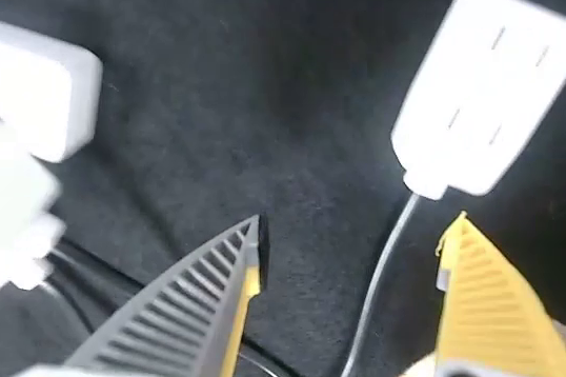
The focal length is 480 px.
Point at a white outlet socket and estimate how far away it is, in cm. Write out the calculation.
Position in the image: (489, 105)
Endpoints: (433, 199), (530, 2)
Span in pixels = √((530 - 433)² + (199 - 2)²) = 220 px
Real span ≈ 5.5 cm
Distance = focal length · real span / span in pixels = 480 · 5.5 / 220 = 12.0 cm
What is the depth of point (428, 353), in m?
0.174
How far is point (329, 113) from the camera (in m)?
0.144
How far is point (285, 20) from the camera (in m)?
0.136
